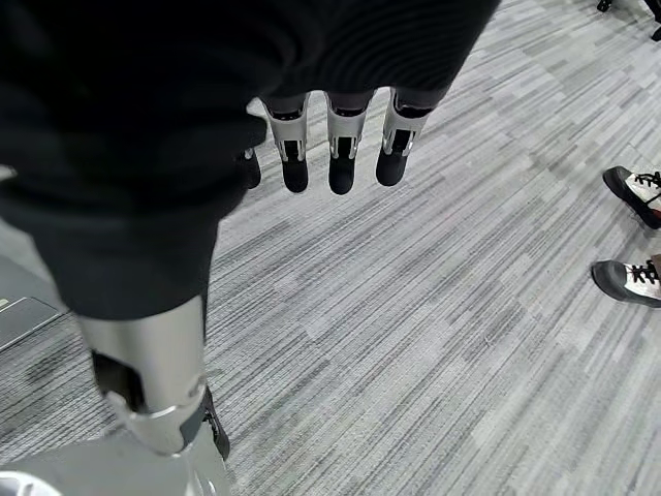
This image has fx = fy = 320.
distance camera the spot at pixel (x=151, y=358)
Give it in centimeters.
7.0 cm
From the camera, how far is the spot at pixel (x=435, y=456)? Give it in centimeters.
55.5 cm
Compare the depth of the spot at pixel (x=212, y=277) and the spot at pixel (x=439, y=178); which is closer to the camera?
the spot at pixel (x=212, y=277)
How far would I have to move to get from the spot at pixel (x=611, y=179) to the spot at pixel (x=439, y=178) in a straight line? Give it in centimeters.
50.0 cm
How far does the spot at pixel (x=151, y=358) sit from the spot at pixel (x=212, y=277)? Give it in centimeters.
55.8 cm
I want to know how far the spot at pixel (x=243, y=281) is from the camera. Give it in centimeters.
61.4 cm
Report the depth value at the spot at pixel (x=90, y=244). Give it in centimeters.
7.6 cm
From the camera, how far is the spot at pixel (x=611, y=179)? Give it in centimeters.
87.3 cm
